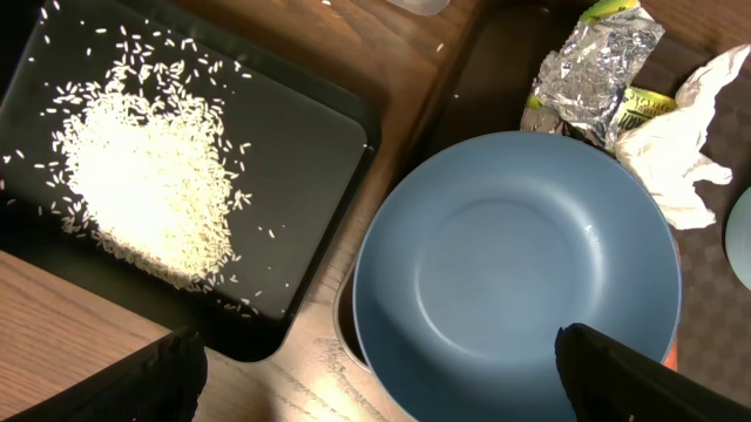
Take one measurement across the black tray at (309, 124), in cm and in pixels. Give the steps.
Physical size ≈ 25.3 cm
Edges: (8, 89), (329, 242)
Size in pixels = √((329 - 8)² + (242 - 89)²) = 356 px
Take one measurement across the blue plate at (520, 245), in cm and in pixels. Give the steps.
Physical size ≈ 19.8 cm
Edges: (356, 277), (680, 277)
Size in pixels = 680 - 356 = 324 px
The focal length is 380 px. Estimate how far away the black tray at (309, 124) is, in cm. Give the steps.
Distance from the camera = focal length × physical size / size in pixels = 380 × 25.3 / 356 = 27.0 cm
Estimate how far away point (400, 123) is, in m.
0.28
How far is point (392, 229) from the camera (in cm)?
24.8
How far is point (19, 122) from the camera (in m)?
0.27
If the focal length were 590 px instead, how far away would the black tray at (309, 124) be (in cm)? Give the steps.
Distance from the camera = focal length × physical size / size in pixels = 590 × 25.3 / 356 = 41.9 cm
